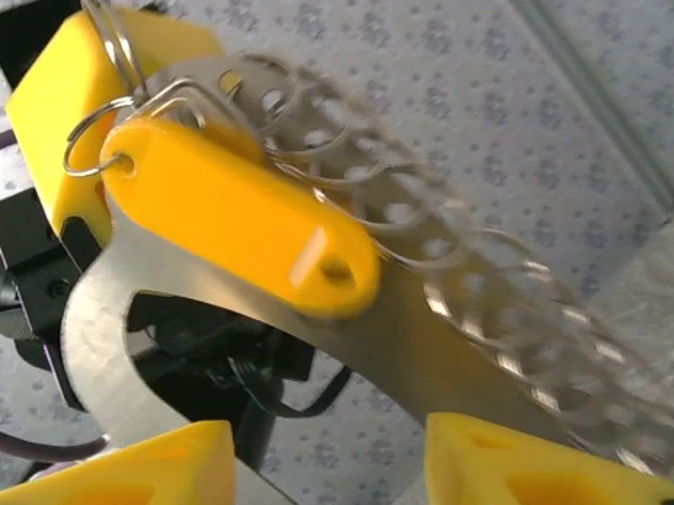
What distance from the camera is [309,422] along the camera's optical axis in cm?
83.2

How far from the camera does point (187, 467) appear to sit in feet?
0.24

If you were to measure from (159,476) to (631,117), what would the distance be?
892 millimetres

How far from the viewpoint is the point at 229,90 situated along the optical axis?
10.8 centimetres

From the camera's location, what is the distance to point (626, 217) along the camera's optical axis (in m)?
0.89

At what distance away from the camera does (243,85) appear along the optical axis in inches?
4.29

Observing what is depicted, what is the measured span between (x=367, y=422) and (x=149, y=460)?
2.666 ft

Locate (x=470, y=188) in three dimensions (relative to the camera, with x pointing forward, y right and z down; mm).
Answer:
(814, 191, -92)

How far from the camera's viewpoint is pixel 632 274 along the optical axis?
2.654 ft

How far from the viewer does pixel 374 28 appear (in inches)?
28.94

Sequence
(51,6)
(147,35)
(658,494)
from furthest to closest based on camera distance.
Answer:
(51,6), (147,35), (658,494)

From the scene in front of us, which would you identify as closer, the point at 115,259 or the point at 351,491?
the point at 115,259

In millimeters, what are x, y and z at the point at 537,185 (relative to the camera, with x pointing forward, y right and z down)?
(838, 295, -99)

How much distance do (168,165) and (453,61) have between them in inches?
28.80

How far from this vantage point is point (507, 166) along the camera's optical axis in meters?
0.82

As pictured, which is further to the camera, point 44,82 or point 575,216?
point 575,216
